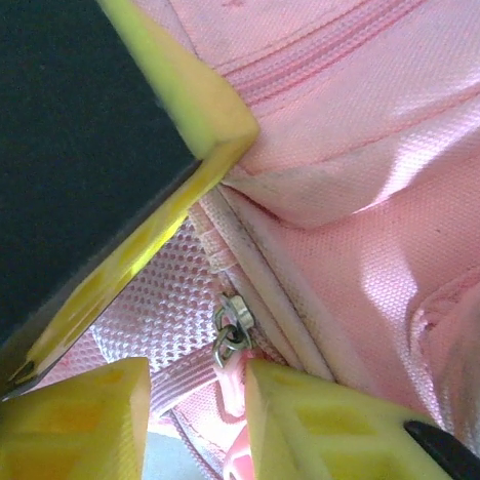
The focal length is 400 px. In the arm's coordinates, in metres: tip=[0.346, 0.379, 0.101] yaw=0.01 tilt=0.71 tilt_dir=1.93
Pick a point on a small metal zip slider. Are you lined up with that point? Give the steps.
Small metal zip slider: pixel (231, 325)
Going straight down, the gripper lands at: (205, 375)
Offset right in the image ≈ 0.007 m
Offset up in the image ≈ 0.012 m
Image right, in the arm's axes = (cos(yaw), sin(yaw)) = (cos(0.01), sin(0.01)) = (1.000, 0.010)
Image up, in the arm's axes = (-sin(yaw), cos(yaw)) = (-0.010, 1.000)
Move = offset right × image right + offset up × image up = 0.007 × (1.000, 0.010) + 0.012 × (-0.010, 1.000) = (0.007, 0.012) m
Target = tip + move = (0.346, 0.379) + (0.007, 0.012) = (0.353, 0.391) m
Distance to move = √(0.007² + 0.012²) = 0.014 m
Lined up (within 0.02 m)? 0.014 < 0.02, so yes
